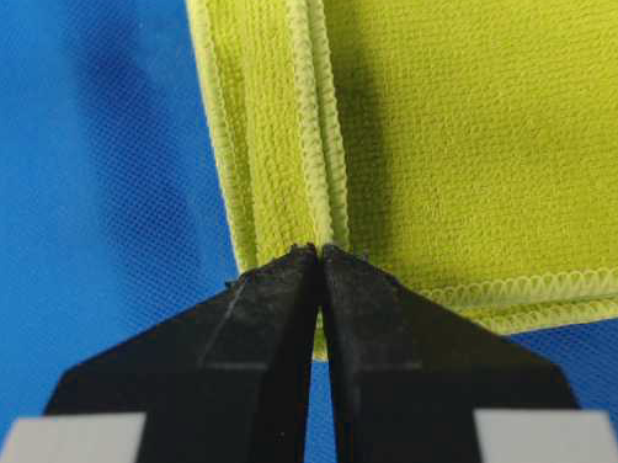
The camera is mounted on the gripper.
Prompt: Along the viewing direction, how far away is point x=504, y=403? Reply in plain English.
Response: Relative to the camera, point x=504, y=403 sits at a depth of 3.1 inches.

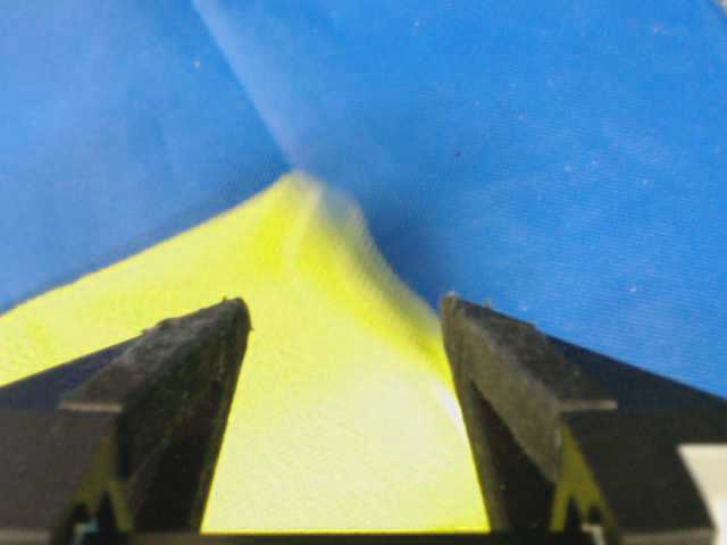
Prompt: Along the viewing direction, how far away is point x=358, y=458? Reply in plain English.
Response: Relative to the camera, point x=358, y=458 sits at a depth of 9.4 inches.

